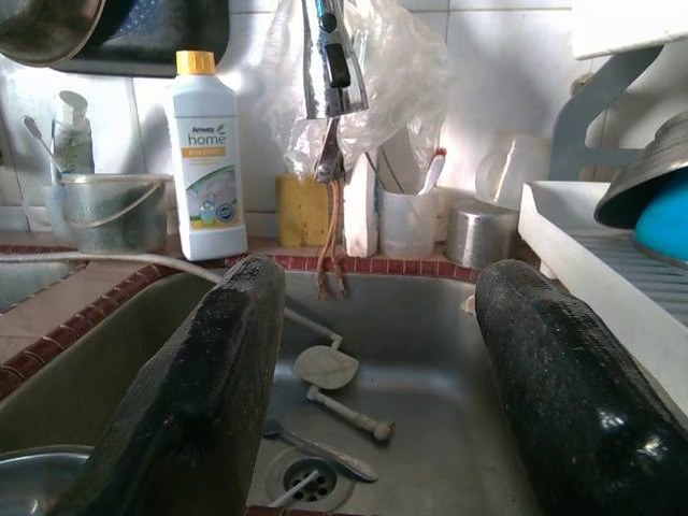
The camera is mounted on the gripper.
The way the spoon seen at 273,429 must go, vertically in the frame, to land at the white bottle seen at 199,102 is up.
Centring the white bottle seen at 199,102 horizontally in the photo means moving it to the right.
